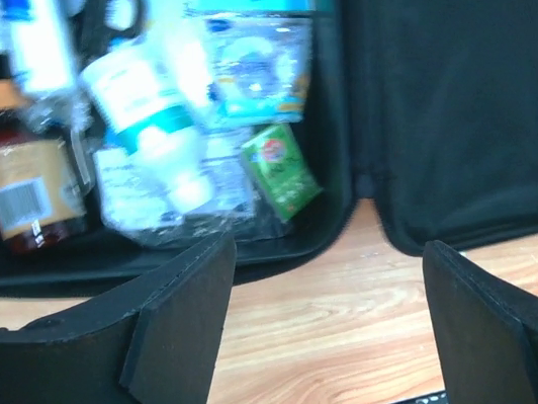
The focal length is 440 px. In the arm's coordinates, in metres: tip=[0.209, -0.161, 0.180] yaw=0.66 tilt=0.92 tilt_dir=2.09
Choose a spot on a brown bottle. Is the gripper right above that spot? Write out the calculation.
Brown bottle: pixel (30, 188)
Spot straight below the gripper: (287, 227)
Offset right in the picture ≈ -0.148 m
Offset up in the picture ≈ 0.021 m
Picture right, in the arm's axes = (cos(yaw), sin(yaw)) = (cos(0.66), sin(0.66)) = (0.790, 0.613)
Picture up, in the arm's axes = (-sin(yaw), cos(yaw)) = (-0.613, 0.790)
Move = offset right × picture right + offset up × picture up = -0.148 × (0.790, 0.613) + 0.021 × (-0.613, 0.790) = (-0.130, -0.074) m
New position = tip + move = (0.209, -0.161) + (-0.130, -0.074) = (0.079, -0.235) m
Length of the move = √((-0.130)² + (-0.074)²) = 0.150 m
Lined up (within 0.02 m)? 0.150 ≥ 0.02, so no
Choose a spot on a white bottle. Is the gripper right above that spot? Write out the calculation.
White bottle: pixel (141, 105)
Spot straight below the gripper: (287, 227)
Offset right in the picture ≈ -0.090 m
Offset up in the picture ≈ 0.070 m
Picture right, in the arm's axes = (cos(yaw), sin(yaw)) = (cos(0.66), sin(0.66)) = (0.790, 0.613)
Picture up, in the arm's axes = (-sin(yaw), cos(yaw)) = (-0.613, 0.790)
Move = offset right × picture right + offset up × picture up = -0.090 × (0.790, 0.613) + 0.070 × (-0.613, 0.790) = (-0.114, 0.000) m
New position = tip + move = (0.209, -0.161) + (-0.114, 0.000) = (0.095, -0.161) m
Length of the move = √((-0.114)² + 0.000²) = 0.114 m
Lined up (within 0.02 m)? 0.114 ≥ 0.02, so no
